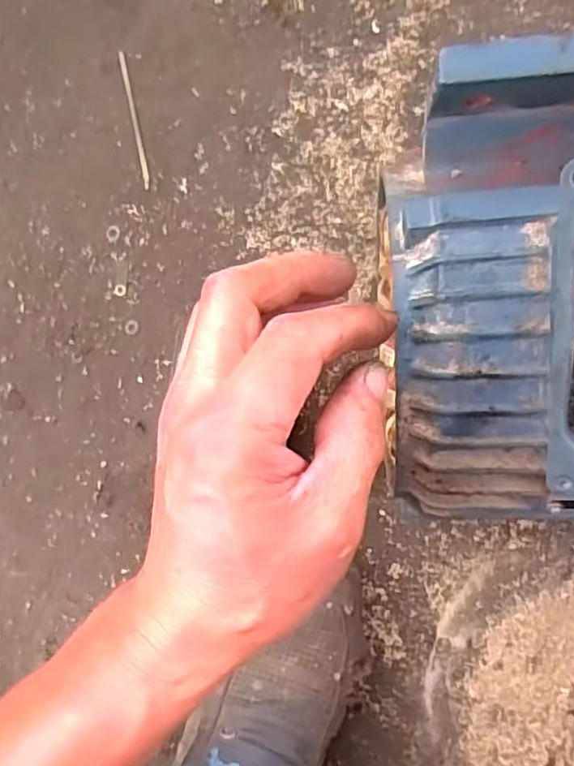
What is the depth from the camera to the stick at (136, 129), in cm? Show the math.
Edges: (120, 50), (149, 190)
True size across the line of sight ≈ 11.2 cm
Apparent size = √((149 - 120)² + (190 - 50)²) = 143 px
Focal length ≈ 620 px
Distance from the camera = focal length · true size / apparent size = 620 · 11.2 / 143 = 48.6 cm
